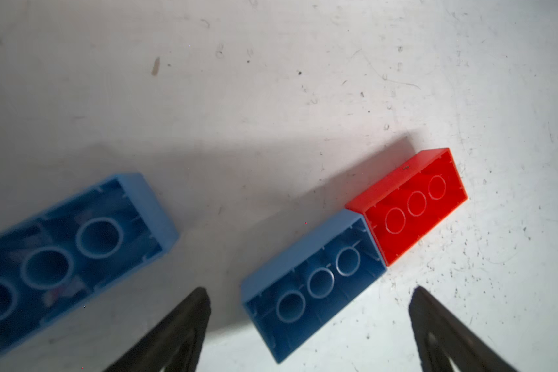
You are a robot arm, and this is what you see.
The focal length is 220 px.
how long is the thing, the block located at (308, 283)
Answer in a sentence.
Measured end to end, the block located at (308, 283) is approximately 6.3cm.
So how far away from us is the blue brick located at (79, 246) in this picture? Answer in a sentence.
The z-distance from the camera to the blue brick located at (79, 246) is 7.3cm.
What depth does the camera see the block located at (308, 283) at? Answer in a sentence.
The distance between the lens and the block located at (308, 283) is 9.7cm.
